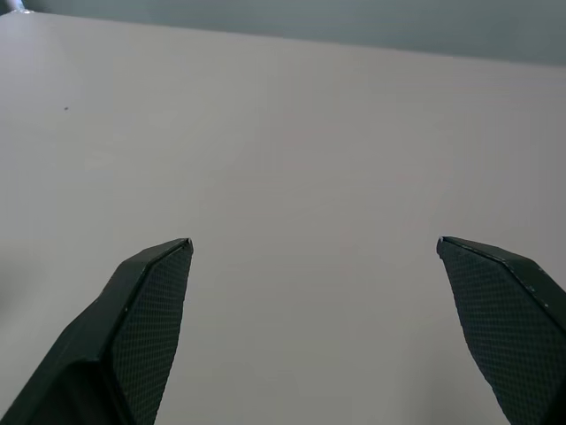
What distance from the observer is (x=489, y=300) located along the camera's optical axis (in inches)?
3.09

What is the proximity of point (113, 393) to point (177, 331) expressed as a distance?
0.029 metres

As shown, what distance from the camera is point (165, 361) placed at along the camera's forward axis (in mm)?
79

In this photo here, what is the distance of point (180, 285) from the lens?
0.302 feet

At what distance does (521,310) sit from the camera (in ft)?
0.223

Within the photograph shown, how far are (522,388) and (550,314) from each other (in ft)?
0.059

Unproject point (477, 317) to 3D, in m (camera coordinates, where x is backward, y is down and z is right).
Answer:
(-0.083, 0.025, 0.048)

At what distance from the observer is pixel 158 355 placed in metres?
0.075

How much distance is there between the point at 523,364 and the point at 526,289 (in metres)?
0.015

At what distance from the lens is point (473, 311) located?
0.280 feet

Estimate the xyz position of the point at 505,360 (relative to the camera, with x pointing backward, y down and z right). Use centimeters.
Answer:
(-7.3, 3.1, 4.8)

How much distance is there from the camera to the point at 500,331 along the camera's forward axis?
7.5cm

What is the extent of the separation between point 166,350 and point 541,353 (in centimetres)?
7.6

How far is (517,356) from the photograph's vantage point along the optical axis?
70mm

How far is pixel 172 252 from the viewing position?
86 millimetres

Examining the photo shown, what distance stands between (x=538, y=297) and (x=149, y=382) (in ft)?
0.252

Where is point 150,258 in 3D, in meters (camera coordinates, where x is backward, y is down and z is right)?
(-0.078, 0.010, -0.028)
